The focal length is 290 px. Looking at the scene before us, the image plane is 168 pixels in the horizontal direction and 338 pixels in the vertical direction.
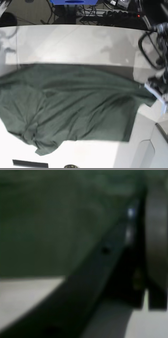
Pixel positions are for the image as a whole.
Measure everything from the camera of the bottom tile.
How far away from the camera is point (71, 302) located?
70 mm

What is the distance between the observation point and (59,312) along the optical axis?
0.223 feet

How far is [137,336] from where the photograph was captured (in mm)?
288

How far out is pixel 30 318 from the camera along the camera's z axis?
0.068 m
